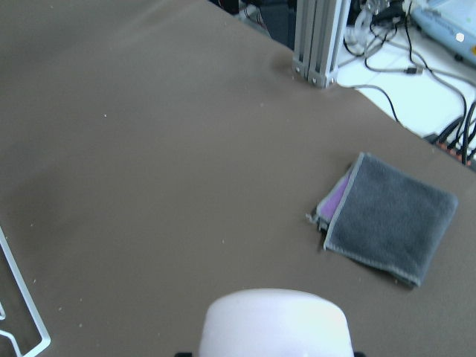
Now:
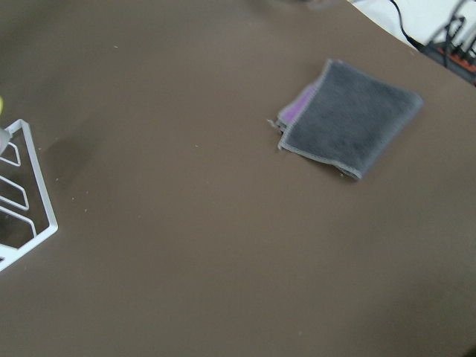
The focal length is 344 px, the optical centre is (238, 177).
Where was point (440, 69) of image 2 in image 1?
[462, 169]
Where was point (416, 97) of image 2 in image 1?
[454, 197]
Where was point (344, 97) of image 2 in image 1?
[383, 194]
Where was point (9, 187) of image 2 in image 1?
out of view
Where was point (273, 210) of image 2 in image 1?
hidden
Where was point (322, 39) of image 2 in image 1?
[343, 128]
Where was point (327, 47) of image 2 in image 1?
[350, 138]
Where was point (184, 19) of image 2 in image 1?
[185, 92]
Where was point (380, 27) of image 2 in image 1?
[397, 122]
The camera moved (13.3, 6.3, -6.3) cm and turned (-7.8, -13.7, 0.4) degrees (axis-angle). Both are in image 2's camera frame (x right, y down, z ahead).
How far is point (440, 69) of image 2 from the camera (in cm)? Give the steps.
Same point in image 1: (462, 169)
Lens distortion: small
Corrected for the turn = (462, 169) rotated by (7.8, 13.7, -0.4) degrees = (609, 112)
Parallax in x = 609 - 440 = 169 px
Pixels from centre = 609 - 238 = 371 px
Depth = (focal length · move right - pixels from centre · move ahead) / parallax = (344 · 13.3 - 371 · (-6.3)) / 169 = (4575.2 - (-2337.3)) / 169 = 6912.5 / 169 = 40.9 cm
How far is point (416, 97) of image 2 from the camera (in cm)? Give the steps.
Same point in image 1: (454, 197)
Lens distortion: small
Corrected for the turn = (454, 197) rotated by (7.8, 13.7, -0.4) degrees = (593, 147)
Parallax in x = 593 - 416 = 177 px
Pixels from centre = 593 - 238 = 355 px
Depth = (focal length · move right - pixels from centre · move ahead) / parallax = (344 · 13.3 - 355 · (-6.3)) / 177 = (4575.2 - (-2236.5)) / 177 = 6811.7 / 177 = 38.5 cm
